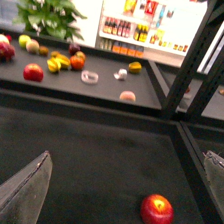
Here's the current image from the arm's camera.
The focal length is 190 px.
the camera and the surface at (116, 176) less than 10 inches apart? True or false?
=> false
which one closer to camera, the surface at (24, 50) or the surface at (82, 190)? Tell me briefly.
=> That would be the surface at (82, 190).
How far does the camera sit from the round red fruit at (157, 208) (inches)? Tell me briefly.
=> It's 18.4 inches away.
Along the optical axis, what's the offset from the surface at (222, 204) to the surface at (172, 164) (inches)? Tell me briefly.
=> 23.6 inches more distance.
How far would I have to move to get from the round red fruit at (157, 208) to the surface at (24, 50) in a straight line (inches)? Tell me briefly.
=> They're about 49.0 inches apart.
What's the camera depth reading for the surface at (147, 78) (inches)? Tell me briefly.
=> Approximately 51.9 inches.
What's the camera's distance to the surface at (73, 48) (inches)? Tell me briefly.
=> Close to 53.7 inches.
